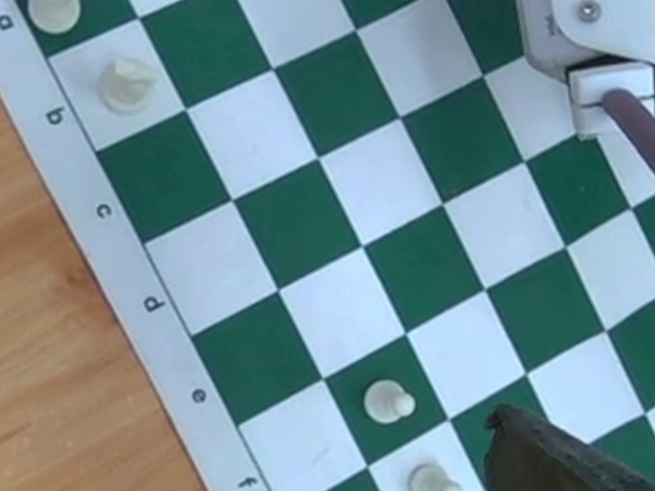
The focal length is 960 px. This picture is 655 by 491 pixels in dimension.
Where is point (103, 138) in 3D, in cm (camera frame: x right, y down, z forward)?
(-8.1, -3.8, 34.1)

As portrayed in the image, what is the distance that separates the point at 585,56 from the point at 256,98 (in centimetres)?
12.6

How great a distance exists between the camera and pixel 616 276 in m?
0.399

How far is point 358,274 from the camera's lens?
1.199ft

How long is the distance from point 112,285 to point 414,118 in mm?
133

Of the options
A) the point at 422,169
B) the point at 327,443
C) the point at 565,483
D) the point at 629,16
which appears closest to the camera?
the point at 565,483

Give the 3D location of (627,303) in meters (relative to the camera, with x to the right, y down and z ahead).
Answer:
(0.119, 0.024, 0.400)

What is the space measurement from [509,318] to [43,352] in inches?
7.03

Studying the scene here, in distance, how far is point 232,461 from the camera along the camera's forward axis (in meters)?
0.343

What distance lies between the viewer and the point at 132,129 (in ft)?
1.129

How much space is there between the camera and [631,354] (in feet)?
1.306

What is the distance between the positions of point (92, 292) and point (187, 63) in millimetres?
91

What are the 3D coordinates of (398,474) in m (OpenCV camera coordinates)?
(0.026, 0.086, 0.362)

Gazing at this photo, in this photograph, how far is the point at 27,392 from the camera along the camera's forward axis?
0.323 metres

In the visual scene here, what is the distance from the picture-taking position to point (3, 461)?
31.8 cm

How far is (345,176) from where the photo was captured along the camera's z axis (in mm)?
368

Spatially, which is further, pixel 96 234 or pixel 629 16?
pixel 96 234

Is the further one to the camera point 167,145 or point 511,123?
point 511,123

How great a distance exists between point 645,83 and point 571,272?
13.2cm

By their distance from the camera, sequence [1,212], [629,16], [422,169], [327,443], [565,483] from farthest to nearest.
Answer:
[422,169], [327,443], [1,212], [629,16], [565,483]

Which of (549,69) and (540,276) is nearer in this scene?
(549,69)

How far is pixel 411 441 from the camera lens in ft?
1.198
